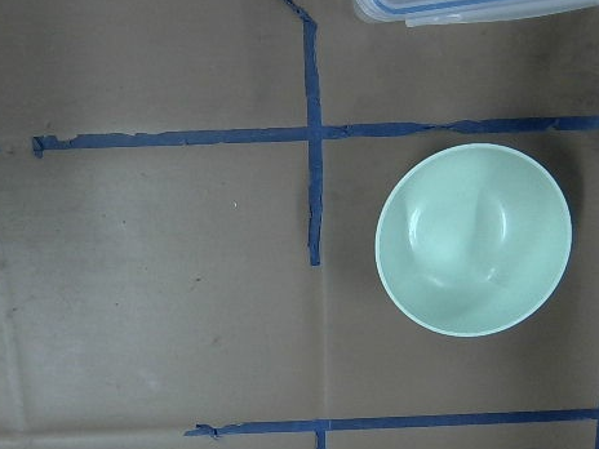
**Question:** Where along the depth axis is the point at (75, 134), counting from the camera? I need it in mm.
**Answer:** 441 mm.

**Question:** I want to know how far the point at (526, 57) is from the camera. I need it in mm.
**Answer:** 438 mm.

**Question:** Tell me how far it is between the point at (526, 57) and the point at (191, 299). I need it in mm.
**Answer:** 309 mm.

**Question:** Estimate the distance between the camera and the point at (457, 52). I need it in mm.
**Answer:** 436 mm.

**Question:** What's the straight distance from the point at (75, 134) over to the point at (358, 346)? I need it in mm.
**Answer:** 270 mm.

